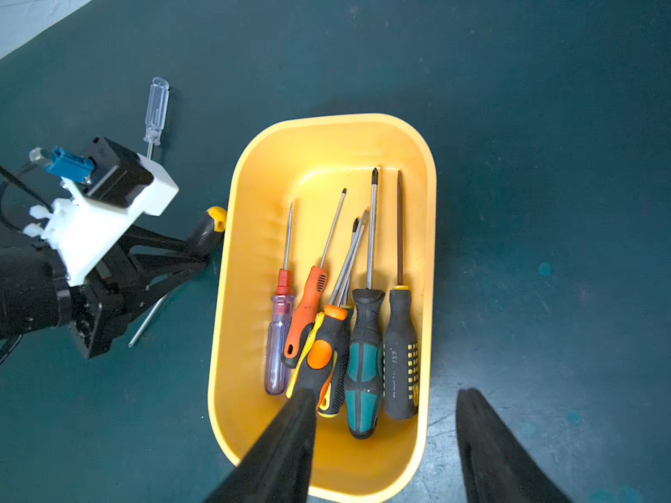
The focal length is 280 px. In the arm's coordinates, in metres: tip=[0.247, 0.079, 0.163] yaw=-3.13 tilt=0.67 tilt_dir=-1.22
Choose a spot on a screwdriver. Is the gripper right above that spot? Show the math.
Screwdriver: pixel (400, 344)
Spot straight below the gripper: (416, 356)
Gap right in the image ~ -0.017 m
Gap up in the image ~ 0.000 m
Image right, in the arm's axes = (cos(yaw), sin(yaw)) = (cos(-3.13), sin(-3.13)) = (-1.000, -0.012)
Image up, in the arm's axes = (-sin(yaw), cos(yaw)) = (0.012, -1.000)
Move = gap right * image right + gap up * image up = -0.017 * (-1.000, -0.012) + 0.000 * (0.012, -1.000) = (0.017, 0.000) m
Target = tip + move = (0.247, 0.079) + (0.017, 0.000) = (0.264, 0.079) m
Length of the move = sqrt(0.017**2 + 0.000**2) = 0.017 m
Lined up (within 0.02 m)? 0.017 < 0.02, so yes
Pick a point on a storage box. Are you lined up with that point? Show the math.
Storage box: pixel (308, 158)
Spot straight below the gripper: (416, 356)
Gap right in the image ~ -0.105 m
Gap up in the image ~ 0.157 m
Image right, in the arm's axes = (cos(yaw), sin(yaw)) = (cos(-3.13), sin(-3.13)) = (-1.000, -0.012)
Image up, in the arm's axes = (-sin(yaw), cos(yaw)) = (0.012, -1.000)
Move = gap right * image right + gap up * image up = -0.105 * (-1.000, -0.012) + 0.157 * (0.012, -1.000) = (0.107, -0.156) m
Target = tip + move = (0.247, 0.079) + (0.107, -0.156) = (0.354, -0.077) m
Length of the move = sqrt(0.107**2 + (-0.156)**2) = 0.189 m
Lined up (within 0.02 m)? 0.189 >= 0.02, so no
